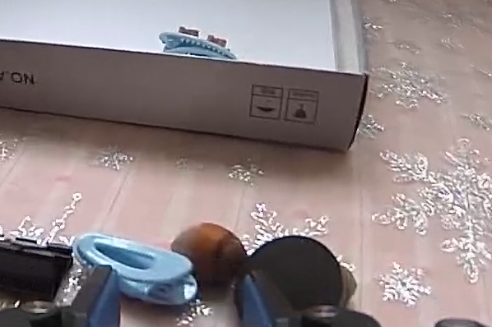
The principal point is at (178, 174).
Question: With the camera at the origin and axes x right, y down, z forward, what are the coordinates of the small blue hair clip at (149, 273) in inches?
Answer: (-0.4, 1.6, 6.9)

